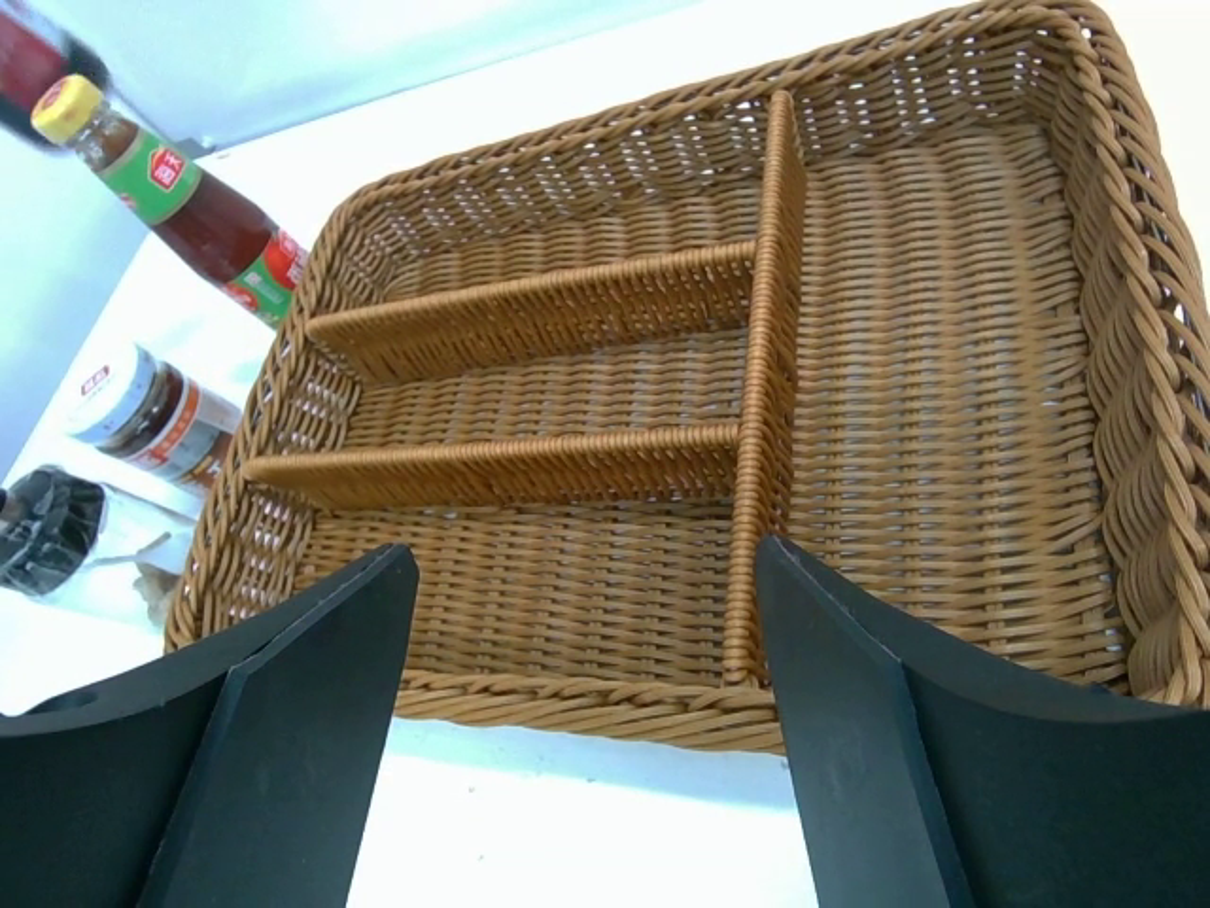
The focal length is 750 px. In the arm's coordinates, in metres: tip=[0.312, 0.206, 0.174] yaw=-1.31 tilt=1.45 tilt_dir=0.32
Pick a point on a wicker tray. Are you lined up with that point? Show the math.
Wicker tray: pixel (549, 341)
Where the gripper would land if lowered straight down: (730, 678)
Offset right in the picture: about -0.083 m
Offset up in the picture: about 0.186 m
Picture right, in the arm's axes = (cos(yaw), sin(yaw)) = (cos(-1.31), sin(-1.31)) = (0.258, -0.966)
Picture up, in the arm's axes = (-sin(yaw), cos(yaw)) = (0.966, 0.258)
Move = offset right * picture right + offset up * picture up = -0.083 * (0.258, -0.966) + 0.186 * (0.966, 0.258) = (0.158, 0.128) m
Target = tip + move = (0.312, 0.206) + (0.158, 0.128) = (0.470, 0.334) m
Length of the move = sqrt(0.158^2 + 0.128^2) = 0.203 m
Lined up (within 0.02 m)? 0.203 >= 0.02, so no
